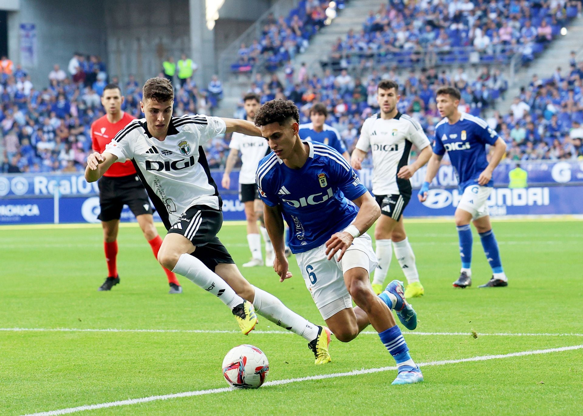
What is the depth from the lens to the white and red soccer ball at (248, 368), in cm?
1023.4
